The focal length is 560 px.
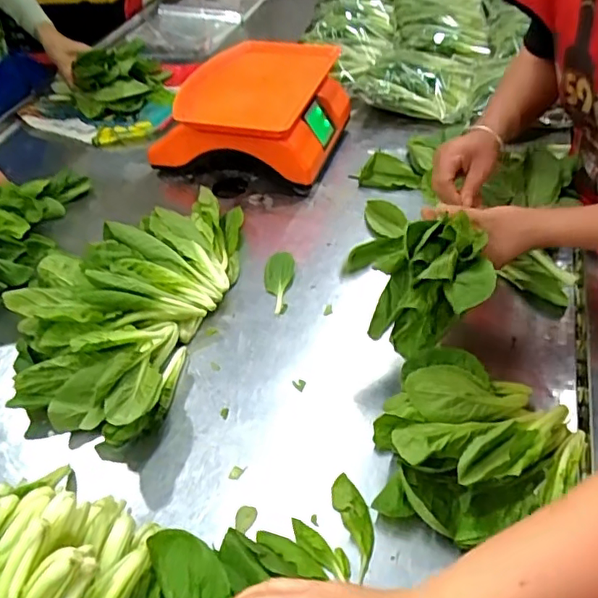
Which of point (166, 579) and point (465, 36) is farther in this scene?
point (465, 36)

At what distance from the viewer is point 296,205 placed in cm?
88.8

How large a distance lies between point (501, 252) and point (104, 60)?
2.881ft

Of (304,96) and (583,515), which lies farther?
(304,96)

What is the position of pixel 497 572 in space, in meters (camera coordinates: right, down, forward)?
(0.118, 0.162, 0.334)

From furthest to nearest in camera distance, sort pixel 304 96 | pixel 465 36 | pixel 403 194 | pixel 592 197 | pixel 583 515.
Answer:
pixel 465 36
pixel 304 96
pixel 403 194
pixel 592 197
pixel 583 515

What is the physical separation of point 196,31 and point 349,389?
127.6 cm

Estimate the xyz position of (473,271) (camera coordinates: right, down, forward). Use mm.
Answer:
(167, -26, 538)

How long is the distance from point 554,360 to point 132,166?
0.754 meters

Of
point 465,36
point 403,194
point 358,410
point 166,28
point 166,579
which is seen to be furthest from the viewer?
point 166,28

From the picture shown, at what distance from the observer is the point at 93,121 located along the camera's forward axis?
1.142m

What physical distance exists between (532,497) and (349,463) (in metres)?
0.175

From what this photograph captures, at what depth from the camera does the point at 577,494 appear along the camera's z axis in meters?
0.357

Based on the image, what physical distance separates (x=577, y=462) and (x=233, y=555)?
32.9cm

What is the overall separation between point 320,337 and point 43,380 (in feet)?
1.052

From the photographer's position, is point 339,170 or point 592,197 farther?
point 339,170

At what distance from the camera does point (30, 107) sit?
3.887 feet

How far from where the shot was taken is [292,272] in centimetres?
77.9

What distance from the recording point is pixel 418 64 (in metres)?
1.031

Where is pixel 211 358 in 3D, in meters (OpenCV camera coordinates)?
(-0.107, 0.073, 0.684)

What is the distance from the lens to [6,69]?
44.73 inches

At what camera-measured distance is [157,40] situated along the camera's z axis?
1.432 meters

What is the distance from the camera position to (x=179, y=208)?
38.17 inches
